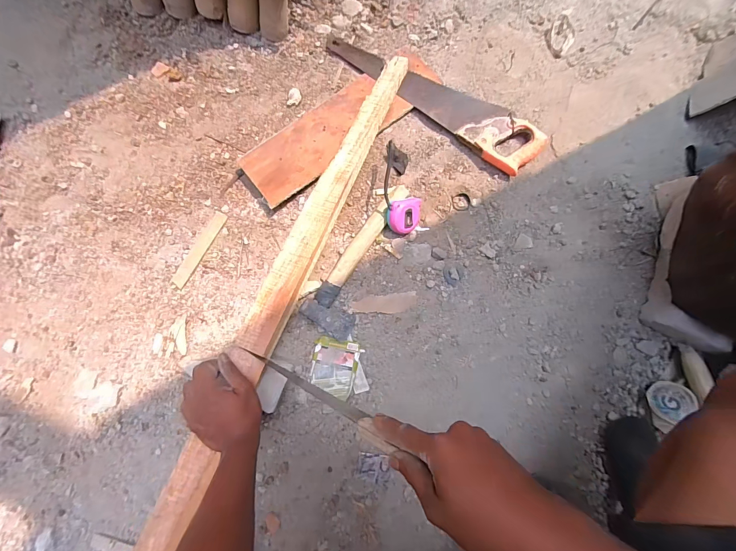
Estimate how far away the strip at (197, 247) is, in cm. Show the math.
Edge pixels: (222, 212), (175, 286)
Actual span: about 17.2 cm
Span in pixels = sqrt((222 - 175)^2 + (286 - 212)^2) = 88 px
Focal length: about 320 px
Depth = focal length * actual span / span in pixels = 320 * 17.2 / 88 = 62.5 cm
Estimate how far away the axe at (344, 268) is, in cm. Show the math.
Edge pixels: (398, 185), (335, 339)
Actual span: about 32.1 cm
Span in pixels = sqrt((398 - 335)^2 + (339 - 185)^2) = 166 px
Depth = focal length * actual span / span in pixels = 320 * 32.1 / 166 = 61.9 cm
